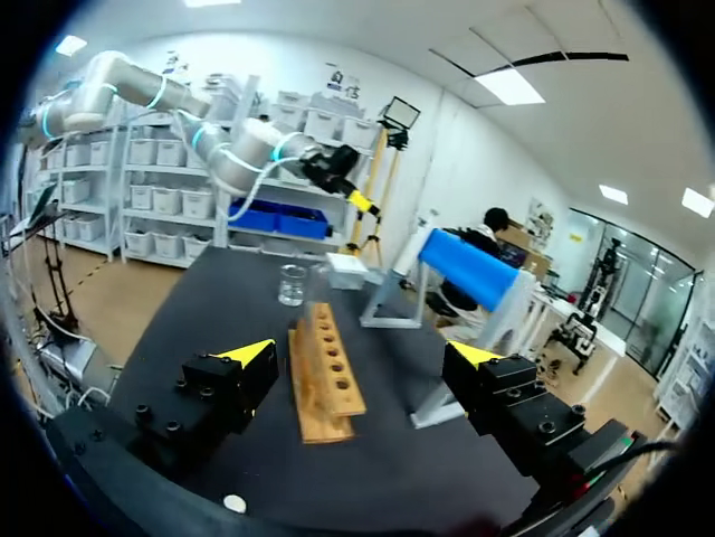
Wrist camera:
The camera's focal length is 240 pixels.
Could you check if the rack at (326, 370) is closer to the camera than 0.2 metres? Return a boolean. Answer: false
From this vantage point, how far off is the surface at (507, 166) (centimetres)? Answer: 298.7
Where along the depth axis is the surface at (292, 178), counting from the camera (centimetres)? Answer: 173.1
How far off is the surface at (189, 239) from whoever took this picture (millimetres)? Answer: 1691
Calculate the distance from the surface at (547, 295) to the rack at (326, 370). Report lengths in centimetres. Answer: 189.0
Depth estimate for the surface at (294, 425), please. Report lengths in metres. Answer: 0.258
